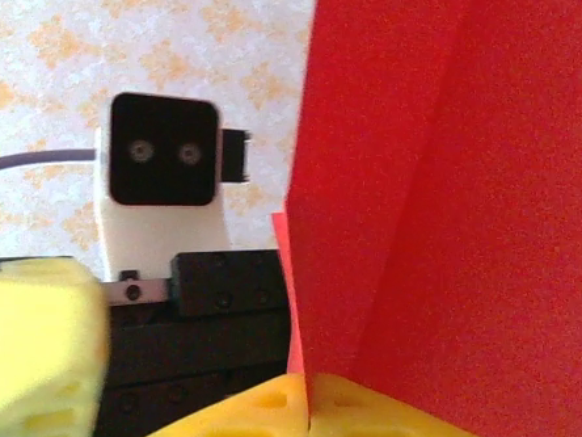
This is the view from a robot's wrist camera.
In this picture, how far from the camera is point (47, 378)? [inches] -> It's 4.1 in away.
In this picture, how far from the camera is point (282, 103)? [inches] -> It's 26.0 in away.
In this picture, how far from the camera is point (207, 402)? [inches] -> It's 7.0 in away.
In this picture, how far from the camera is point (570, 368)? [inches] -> It's 6.0 in away.
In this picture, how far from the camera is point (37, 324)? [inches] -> It's 4.2 in away.
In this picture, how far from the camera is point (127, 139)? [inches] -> It's 7.4 in away.
